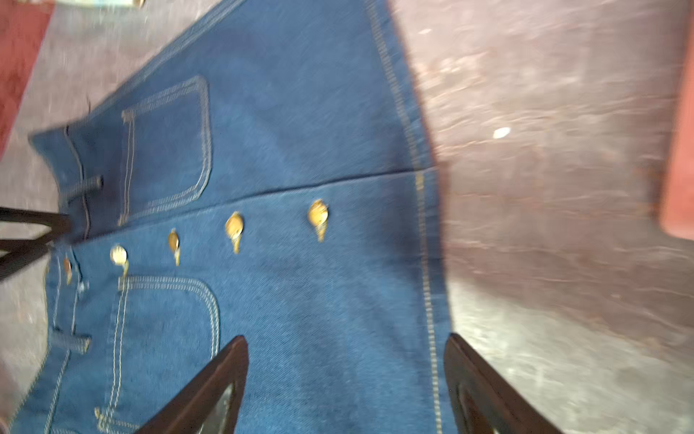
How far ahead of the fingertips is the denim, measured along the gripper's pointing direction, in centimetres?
16.9
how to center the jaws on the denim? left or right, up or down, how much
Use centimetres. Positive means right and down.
(-6.3, -5.8)
